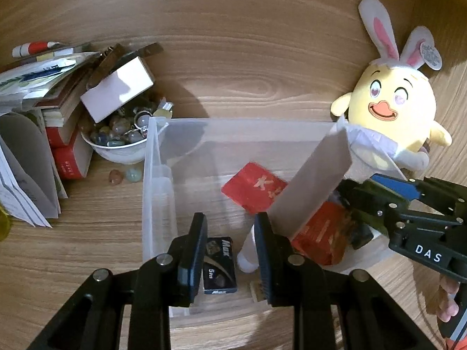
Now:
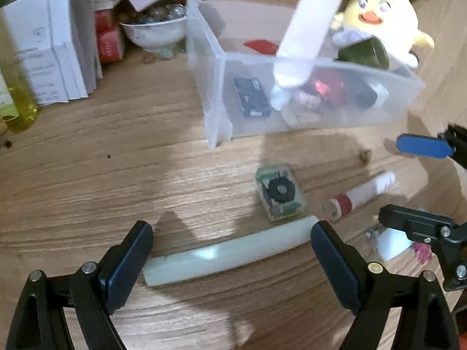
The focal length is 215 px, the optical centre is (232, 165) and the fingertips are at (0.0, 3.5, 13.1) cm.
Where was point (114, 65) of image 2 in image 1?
[79, 182]
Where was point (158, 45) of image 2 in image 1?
[123, 163]
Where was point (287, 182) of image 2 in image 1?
out of view
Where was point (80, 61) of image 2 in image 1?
[33, 197]
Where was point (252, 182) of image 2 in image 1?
out of view
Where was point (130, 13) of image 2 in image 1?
[91, 122]
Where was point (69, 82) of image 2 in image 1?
[29, 212]
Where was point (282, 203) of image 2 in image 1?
out of view
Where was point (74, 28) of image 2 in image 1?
[18, 167]
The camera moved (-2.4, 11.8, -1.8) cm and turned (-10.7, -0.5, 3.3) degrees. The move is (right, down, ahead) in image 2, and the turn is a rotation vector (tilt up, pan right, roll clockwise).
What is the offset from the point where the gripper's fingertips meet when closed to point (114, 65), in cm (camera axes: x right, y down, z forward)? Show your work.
Match in image 1: (79, 182)
Lens distortion: too large to triangulate
Estimated depth: about 23.1 cm
Right of the camera: about -15.5 cm
Down from the camera: about -13.2 cm
Offset = (right, down, depth) - fingertips = (-15.5, -13.2, 23.1) - (0.0, 3.5, 13.1) = (-15.5, -16.7, 10.0) cm
Would the fingertips close on that exact spot? no
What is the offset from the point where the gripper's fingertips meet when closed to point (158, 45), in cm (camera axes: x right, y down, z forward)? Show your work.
Match in image 1: (123, 163)
Lens distortion: too large to triangulate
Estimated depth: about 23.1 cm
Right of the camera: about -9.4 cm
Down from the camera: about -15.3 cm
Offset = (right, down, depth) - fingertips = (-9.4, -15.3, 23.1) - (0.0, 3.5, 13.1) = (-9.4, -18.8, 10.0) cm
Would the fingertips close on that exact spot? no
